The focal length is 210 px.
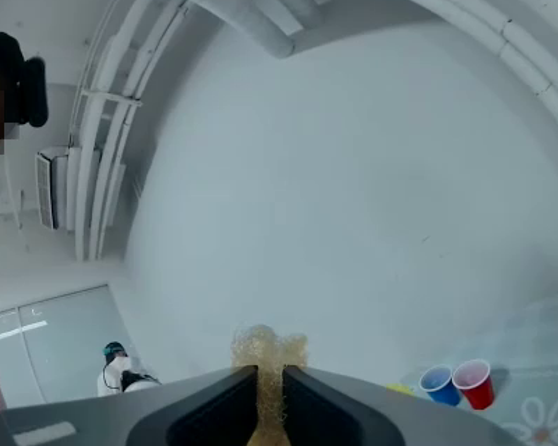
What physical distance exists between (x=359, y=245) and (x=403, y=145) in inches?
15.34

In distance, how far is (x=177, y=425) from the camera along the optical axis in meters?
0.041

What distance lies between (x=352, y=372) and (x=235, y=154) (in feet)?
3.990

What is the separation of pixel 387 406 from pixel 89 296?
289.4cm

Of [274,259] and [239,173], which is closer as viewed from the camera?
[274,259]

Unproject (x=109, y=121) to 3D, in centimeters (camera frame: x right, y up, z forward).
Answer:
(-128.2, 83.9, 133.4)

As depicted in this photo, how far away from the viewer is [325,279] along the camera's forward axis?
2.752 feet

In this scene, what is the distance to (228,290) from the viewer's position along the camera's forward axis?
118.2cm

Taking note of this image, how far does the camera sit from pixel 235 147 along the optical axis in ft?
3.605

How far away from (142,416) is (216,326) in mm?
1442

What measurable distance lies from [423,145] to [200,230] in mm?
1229

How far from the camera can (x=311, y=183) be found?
864 millimetres

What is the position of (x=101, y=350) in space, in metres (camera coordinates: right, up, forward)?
(-1.877, -1.241, 1.523)

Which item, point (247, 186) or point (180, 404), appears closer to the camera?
point (180, 404)

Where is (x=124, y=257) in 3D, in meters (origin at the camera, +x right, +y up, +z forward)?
(-1.938, -0.362, 2.268)

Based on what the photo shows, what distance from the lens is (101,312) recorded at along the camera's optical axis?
1.777m

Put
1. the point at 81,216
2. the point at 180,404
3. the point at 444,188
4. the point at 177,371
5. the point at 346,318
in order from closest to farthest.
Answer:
the point at 180,404 → the point at 444,188 → the point at 346,318 → the point at 81,216 → the point at 177,371

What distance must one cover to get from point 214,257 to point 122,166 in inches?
52.57

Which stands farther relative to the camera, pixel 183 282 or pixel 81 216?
pixel 81 216

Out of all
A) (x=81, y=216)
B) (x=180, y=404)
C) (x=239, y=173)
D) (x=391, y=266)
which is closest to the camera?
(x=180, y=404)

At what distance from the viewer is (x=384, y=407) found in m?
0.050

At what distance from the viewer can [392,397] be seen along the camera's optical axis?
0.187ft

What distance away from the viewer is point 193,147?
1.308 m
